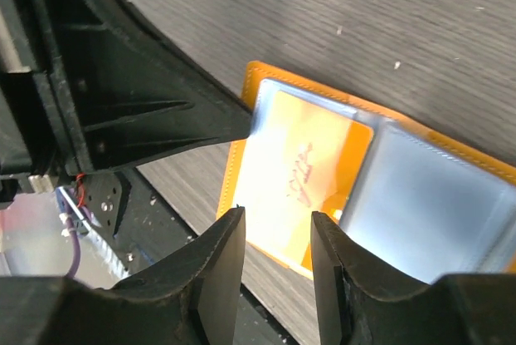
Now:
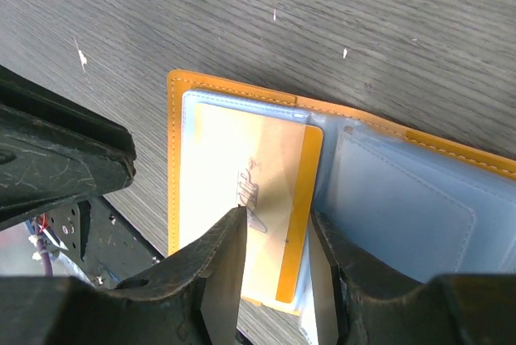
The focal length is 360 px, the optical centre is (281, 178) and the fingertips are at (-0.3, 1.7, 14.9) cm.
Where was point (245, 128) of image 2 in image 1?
[303, 116]
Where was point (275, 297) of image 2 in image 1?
[301, 263]
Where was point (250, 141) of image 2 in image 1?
[307, 131]
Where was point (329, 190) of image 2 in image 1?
[367, 178]
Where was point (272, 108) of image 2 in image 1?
[328, 102]
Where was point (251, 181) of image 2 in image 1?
[307, 162]
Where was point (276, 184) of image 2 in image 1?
[325, 167]
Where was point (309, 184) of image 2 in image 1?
[353, 171]
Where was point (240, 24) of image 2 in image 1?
[307, 35]
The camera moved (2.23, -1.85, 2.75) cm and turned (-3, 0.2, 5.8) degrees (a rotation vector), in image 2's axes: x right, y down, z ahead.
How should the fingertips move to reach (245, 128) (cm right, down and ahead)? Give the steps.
Same point in image 1: (303, 116)
Lens distortion: small
With the camera's turn undone = (303, 116) rotated by (3, -0.2, -5.8) degrees = (295, 95)
Parallax in x = 295 - 245 = 50 px
Pixels from centre = 295 - 281 = 14 px
Depth = (focal length × move right - pixels from centre × move ahead) / parallax = (360 × 2.23 - 14 × 2.75) / 50 = (802.8 - 38.5) / 50 = 764.3 / 50 = 15.3 cm
Right of the camera = (x - centre x) × depth / focal length = (245 - 281) × 15.3 / 360 = -1.5 cm
Down from the camera = (y - centre y) × depth / focal length = (128 - 178) × 15.3 / 360 = -2.1 cm
From the fingertips = (right, down, depth) - fingertips = (-1.5, -2.1, 15.3) - (-0.3, 1.7, 14.9) = (-1.2, -3.8, 0.4) cm
Between the fingers? no
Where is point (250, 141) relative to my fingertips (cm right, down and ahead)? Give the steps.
Same point in image 1: (307, 131)
Lens distortion: small
With the camera's turn undone = (307, 131) rotated by (3, -0.2, -5.8) degrees = (300, 109)
Parallax in x = 300 - 250 = 50 px
Pixels from centre = 300 - 281 = 19 px
Depth = (focal length × move right - pixels from centre × move ahead) / parallax = (360 × 2.23 - 19 × 2.75) / 50 = (802.8 - 52.25) / 50 = 750.55 / 50 = 15.0 cm
Right of the camera = (x - centre x) × depth / focal length = (250 - 281) × 15.0 / 360 = -1.3 cm
Down from the camera = (y - centre y) × depth / focal length = (141 - 178) × 15.0 / 360 = -1.5 cm
From the fingertips = (right, down, depth) - fingertips = (-1.3, -1.5, 15.0) - (-0.3, 1.7, 14.9) = (-1.0, -3.2, 0.1) cm
Between the fingers? no
